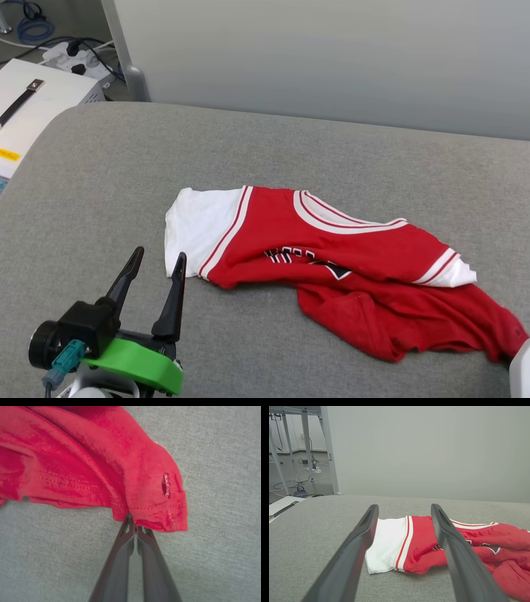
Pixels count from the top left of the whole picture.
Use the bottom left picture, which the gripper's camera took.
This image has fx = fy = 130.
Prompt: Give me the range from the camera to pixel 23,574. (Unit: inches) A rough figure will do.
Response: ~5 in

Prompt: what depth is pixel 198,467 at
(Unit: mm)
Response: ~110 mm

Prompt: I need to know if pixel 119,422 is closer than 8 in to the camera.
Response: yes

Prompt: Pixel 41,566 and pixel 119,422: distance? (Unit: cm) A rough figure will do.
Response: ~14 cm

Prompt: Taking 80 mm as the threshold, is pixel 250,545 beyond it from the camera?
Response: yes

